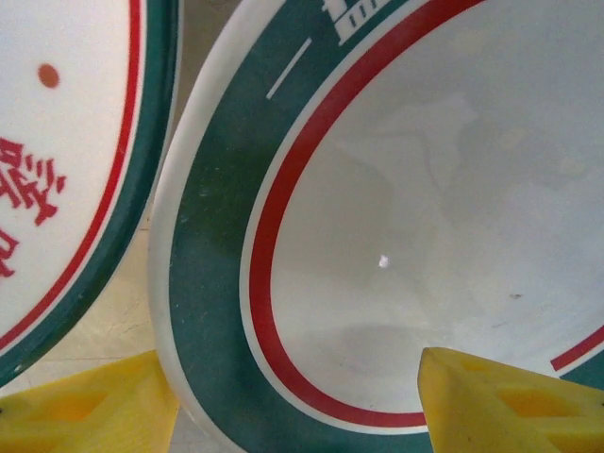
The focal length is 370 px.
The side of the gripper that the green-rimmed plate at (380,192) is on is the right.
The along-axis distance from the fingertips to the green-rimmed plate at (380,192) works out to 0.017 meters.
In the gripper's camera frame, the direction toward the green-rimmed plate at (380,192) is up.
